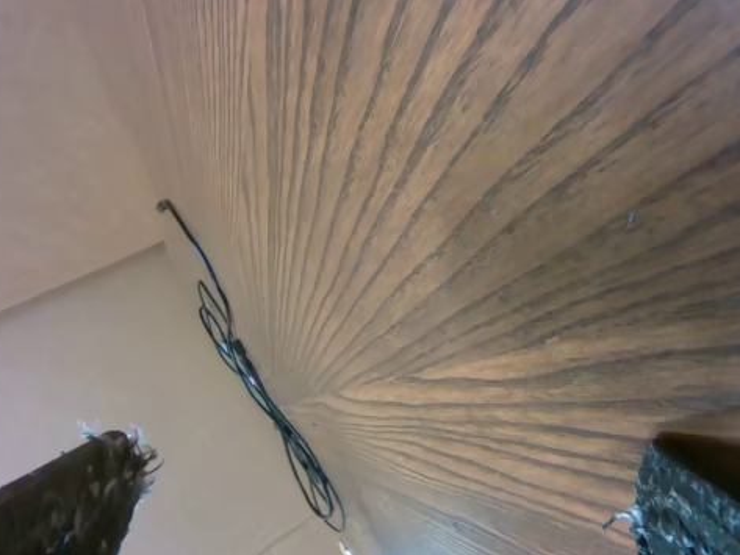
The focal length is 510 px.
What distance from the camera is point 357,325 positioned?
8.11 inches

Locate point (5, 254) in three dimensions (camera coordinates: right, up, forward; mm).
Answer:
(-494, 32, 713)

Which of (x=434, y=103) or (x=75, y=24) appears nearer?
(x=434, y=103)

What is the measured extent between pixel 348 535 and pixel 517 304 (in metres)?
0.635

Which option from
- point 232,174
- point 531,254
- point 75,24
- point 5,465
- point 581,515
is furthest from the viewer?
point 5,465

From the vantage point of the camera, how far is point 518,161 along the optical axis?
0.087 metres

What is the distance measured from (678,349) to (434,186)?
0.059m

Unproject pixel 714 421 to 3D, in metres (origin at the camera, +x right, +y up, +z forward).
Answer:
(0.055, -0.023, 0.078)

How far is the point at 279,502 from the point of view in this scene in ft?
3.216

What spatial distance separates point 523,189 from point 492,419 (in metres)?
0.080

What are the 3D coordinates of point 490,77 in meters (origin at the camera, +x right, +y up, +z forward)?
(0.020, 0.033, 0.083)

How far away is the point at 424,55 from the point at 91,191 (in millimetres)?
694

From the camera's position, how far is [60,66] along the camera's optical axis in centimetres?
47.2

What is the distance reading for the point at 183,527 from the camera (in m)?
0.937

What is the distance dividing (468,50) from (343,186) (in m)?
0.074

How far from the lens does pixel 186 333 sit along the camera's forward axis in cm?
102.1

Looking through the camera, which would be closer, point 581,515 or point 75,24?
point 581,515

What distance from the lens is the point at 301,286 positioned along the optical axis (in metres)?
0.250

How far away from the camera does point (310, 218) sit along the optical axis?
0.191 m

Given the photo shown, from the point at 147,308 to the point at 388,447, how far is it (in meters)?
0.883

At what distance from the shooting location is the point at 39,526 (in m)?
0.069

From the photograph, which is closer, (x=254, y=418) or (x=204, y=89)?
(x=204, y=89)

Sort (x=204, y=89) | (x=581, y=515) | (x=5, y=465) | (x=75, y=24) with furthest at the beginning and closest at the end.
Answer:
(x=5, y=465) → (x=75, y=24) → (x=204, y=89) → (x=581, y=515)
